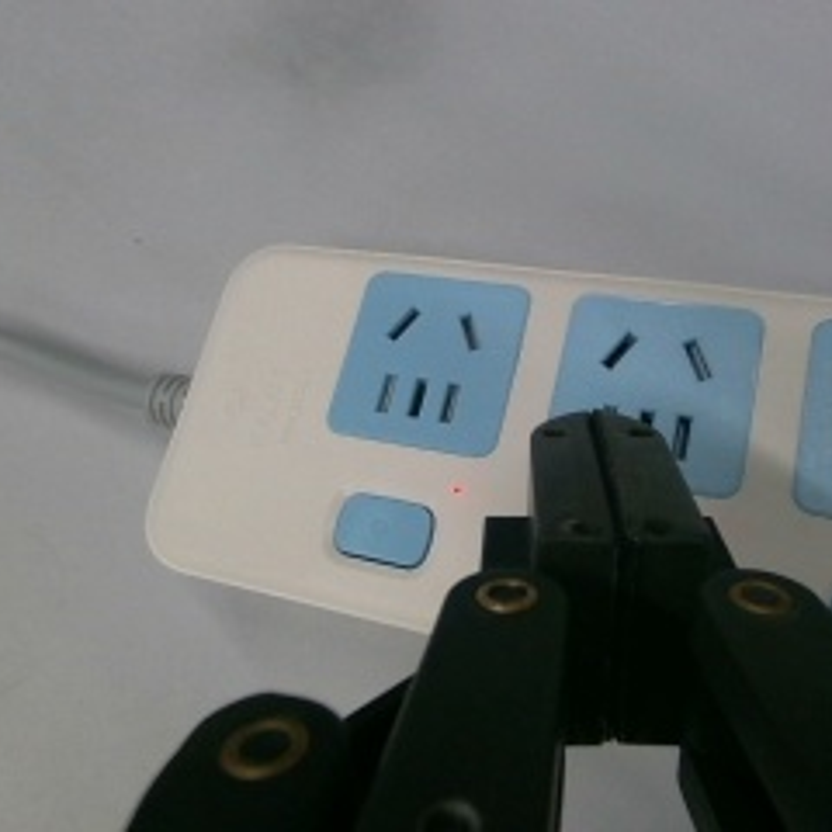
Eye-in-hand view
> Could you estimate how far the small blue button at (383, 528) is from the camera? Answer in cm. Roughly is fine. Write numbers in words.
thirteen centimetres
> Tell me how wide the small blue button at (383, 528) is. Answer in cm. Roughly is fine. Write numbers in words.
one centimetre
